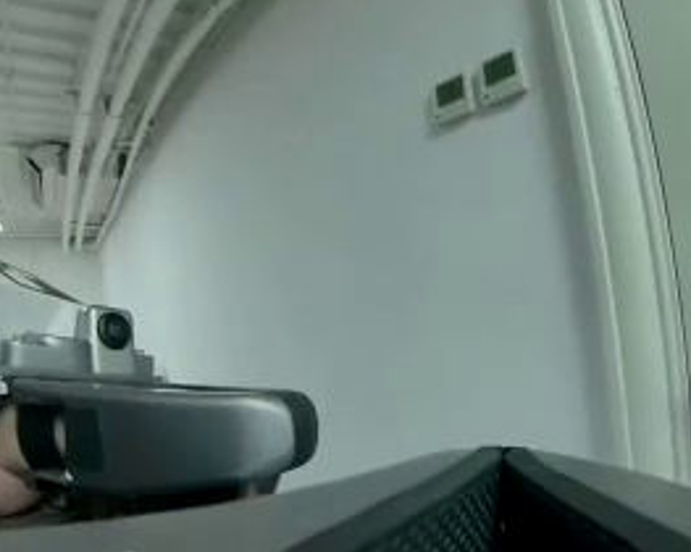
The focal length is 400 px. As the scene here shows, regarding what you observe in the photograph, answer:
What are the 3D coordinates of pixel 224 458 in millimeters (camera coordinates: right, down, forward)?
(-37, 52, 118)

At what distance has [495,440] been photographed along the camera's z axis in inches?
26.18

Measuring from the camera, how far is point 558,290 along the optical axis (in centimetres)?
54.7

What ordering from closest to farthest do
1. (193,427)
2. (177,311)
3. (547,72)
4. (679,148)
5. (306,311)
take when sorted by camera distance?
1. (193,427)
2. (679,148)
3. (547,72)
4. (306,311)
5. (177,311)

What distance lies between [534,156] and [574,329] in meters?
0.290

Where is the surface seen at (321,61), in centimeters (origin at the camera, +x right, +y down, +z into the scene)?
(-9.6, -57.7, 106.4)

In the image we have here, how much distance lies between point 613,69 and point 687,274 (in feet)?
1.081

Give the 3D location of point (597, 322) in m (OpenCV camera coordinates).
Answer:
(0.358, 0.073, 0.496)

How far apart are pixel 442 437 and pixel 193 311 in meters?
1.514

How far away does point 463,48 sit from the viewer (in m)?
0.675

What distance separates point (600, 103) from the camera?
0.460m

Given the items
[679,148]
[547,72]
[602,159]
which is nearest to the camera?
[679,148]

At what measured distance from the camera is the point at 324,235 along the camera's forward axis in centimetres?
105.1

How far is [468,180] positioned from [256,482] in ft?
2.138

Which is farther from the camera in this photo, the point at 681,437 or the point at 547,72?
the point at 547,72

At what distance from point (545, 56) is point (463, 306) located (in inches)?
18.24

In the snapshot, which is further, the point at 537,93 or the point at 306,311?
the point at 306,311

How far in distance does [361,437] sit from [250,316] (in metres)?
0.623

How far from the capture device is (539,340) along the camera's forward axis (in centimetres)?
57.9

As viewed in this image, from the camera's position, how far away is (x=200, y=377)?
1968mm

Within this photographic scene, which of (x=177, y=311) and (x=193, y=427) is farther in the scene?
(x=177, y=311)

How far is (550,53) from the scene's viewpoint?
530 mm

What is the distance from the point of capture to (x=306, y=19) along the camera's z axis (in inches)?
45.23
